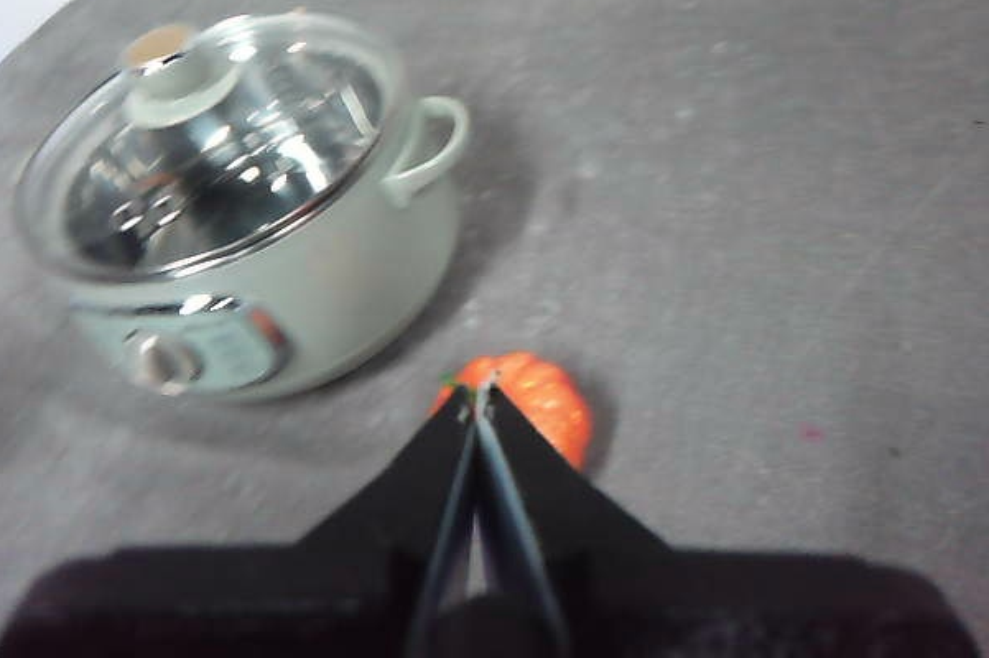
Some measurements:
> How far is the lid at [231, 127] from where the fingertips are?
The fingertips are 406 mm from the lid at [231, 127].
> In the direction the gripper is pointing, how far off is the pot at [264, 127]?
Roughly 388 mm.
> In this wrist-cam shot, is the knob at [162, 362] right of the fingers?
no
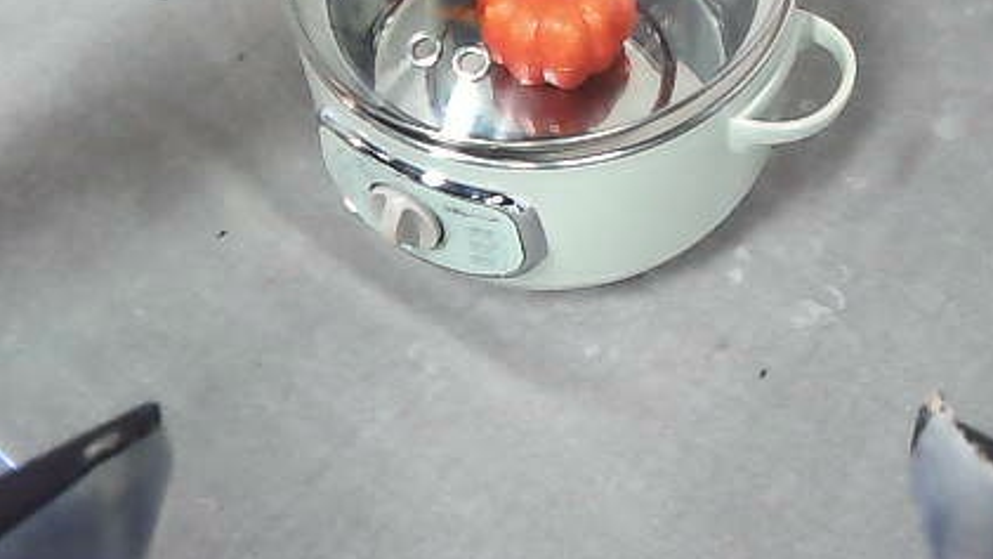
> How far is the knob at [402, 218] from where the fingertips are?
The fingertips are 346 mm from the knob at [402, 218].
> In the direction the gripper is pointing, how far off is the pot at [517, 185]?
Roughly 310 mm.
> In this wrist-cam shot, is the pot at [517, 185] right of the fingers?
no
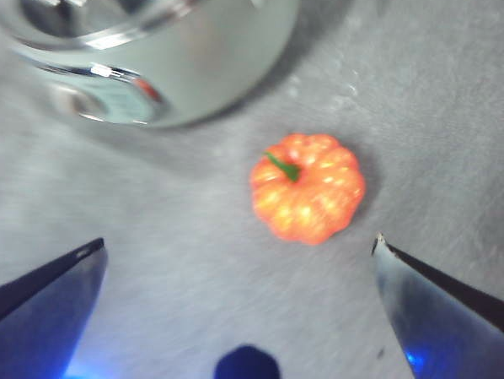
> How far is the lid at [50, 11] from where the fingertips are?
The fingertips are 315 mm from the lid at [50, 11].
